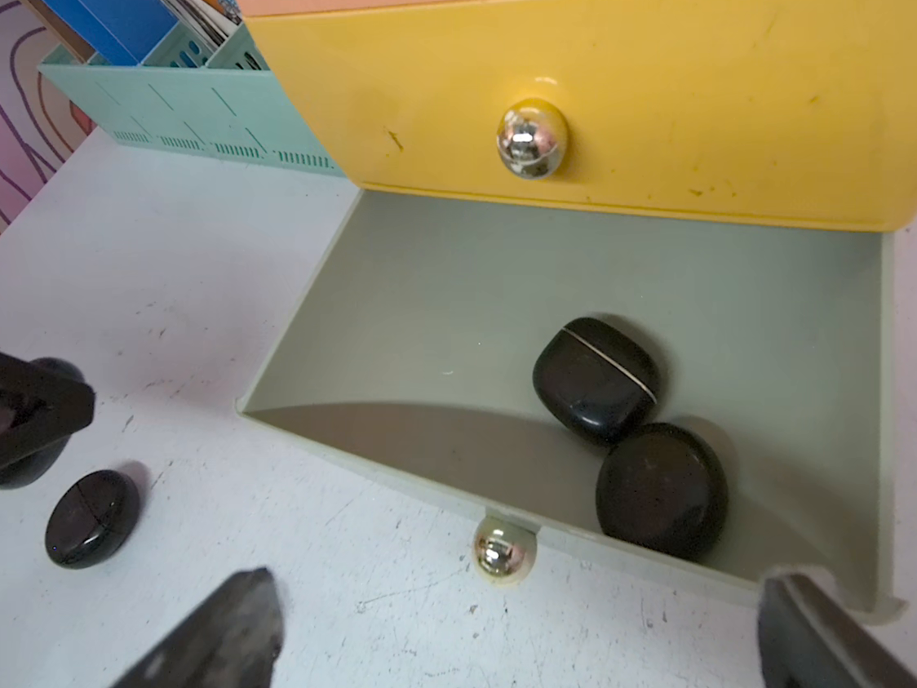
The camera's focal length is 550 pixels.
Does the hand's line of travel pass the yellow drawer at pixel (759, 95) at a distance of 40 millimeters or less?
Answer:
No
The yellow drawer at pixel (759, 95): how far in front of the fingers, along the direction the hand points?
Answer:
91 millimeters
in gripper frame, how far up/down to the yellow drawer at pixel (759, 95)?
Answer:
67 millimeters up
